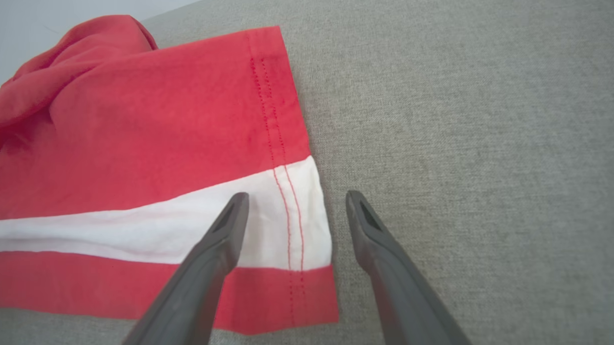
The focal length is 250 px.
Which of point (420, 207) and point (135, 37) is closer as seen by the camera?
point (420, 207)

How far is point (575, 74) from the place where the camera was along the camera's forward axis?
0.118 metres

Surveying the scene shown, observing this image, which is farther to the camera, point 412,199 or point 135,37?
point 135,37

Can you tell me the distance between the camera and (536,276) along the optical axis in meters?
0.082

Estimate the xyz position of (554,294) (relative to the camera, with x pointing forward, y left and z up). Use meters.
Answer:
(0.078, -0.087, -0.042)

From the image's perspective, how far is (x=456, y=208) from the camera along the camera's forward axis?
10.0 centimetres

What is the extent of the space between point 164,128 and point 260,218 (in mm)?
76

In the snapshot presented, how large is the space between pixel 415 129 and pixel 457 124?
0.062 ft

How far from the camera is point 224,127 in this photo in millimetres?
133

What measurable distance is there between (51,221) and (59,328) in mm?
62

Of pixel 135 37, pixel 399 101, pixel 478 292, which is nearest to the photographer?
pixel 478 292

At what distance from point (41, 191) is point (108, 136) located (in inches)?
2.53

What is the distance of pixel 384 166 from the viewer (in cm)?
11.6

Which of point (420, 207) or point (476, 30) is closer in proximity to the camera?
point (420, 207)

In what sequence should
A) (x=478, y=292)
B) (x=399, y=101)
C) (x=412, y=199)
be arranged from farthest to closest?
1. (x=399, y=101)
2. (x=412, y=199)
3. (x=478, y=292)

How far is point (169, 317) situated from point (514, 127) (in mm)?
151

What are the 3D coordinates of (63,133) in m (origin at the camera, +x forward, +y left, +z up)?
(0.148, 0.151, 0.025)

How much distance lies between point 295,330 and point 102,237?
0.376 ft

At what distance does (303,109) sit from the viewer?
0.485 feet

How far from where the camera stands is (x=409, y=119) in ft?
0.415

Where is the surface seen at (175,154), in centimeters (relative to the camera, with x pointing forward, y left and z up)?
(13.5, 7.2, 1.0)

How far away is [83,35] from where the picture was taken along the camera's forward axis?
0.667ft

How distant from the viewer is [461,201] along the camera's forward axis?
10.0 centimetres
